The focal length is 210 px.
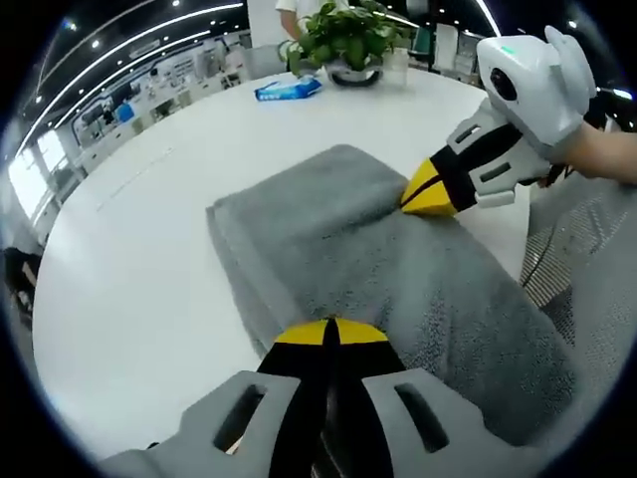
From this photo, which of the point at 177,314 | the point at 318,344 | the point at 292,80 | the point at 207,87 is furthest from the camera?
the point at 207,87

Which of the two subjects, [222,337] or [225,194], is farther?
[225,194]

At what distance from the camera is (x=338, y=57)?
0.42m

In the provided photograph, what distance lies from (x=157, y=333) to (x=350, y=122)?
1.279 feet

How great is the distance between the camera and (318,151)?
264mm

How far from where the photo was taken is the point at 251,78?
5.208ft

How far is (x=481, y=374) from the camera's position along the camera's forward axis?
7.8cm

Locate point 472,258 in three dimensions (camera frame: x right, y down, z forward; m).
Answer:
(0.106, 0.019, 0.127)

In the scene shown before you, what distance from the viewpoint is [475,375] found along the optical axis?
0.08 meters

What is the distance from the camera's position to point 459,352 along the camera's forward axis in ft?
0.30

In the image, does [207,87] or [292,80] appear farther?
[207,87]

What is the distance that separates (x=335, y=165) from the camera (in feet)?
0.73

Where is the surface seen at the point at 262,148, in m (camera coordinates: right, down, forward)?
(-0.094, -0.123, 0.282)

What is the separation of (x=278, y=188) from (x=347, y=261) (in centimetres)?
10.9

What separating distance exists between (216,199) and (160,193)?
0.13m

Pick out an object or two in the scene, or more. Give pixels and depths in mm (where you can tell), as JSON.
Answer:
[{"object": "white table", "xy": [139, 249]}, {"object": "grey towel", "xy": [398, 269], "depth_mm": 135}, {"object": "potted plant", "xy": [343, 35]}, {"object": "blue packet", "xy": [288, 89], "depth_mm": 449}]

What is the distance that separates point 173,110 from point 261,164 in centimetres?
482.4

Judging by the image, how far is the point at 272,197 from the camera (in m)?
0.20
